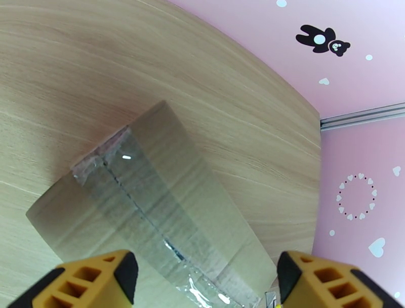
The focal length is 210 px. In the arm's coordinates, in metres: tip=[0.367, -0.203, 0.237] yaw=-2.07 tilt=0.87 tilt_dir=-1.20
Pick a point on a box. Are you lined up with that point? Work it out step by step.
Box: pixel (152, 193)
Spot straight below the gripper: (154, 236)
Offset right in the image: about -0.002 m
Offset up in the image: about 0.031 m
Image right, in the arm's axes = (cos(yaw), sin(yaw)) = (cos(-2.07), sin(-2.07)) = (-0.479, -0.878)
Image up, in the arm's axes = (-sin(yaw), cos(yaw)) = (0.878, -0.479)
Move = offset right * image right + offset up * image up = -0.002 * (-0.479, -0.878) + 0.031 * (0.878, -0.479) = (0.028, -0.013) m
New position = tip + move = (0.367, -0.203) + (0.028, -0.013) = (0.395, -0.216) m
Distance to move = sqrt(0.028^2 + (-0.013)^2) = 0.031 m
Lined up (within 0.02 m)? 0.031 >= 0.02, so no
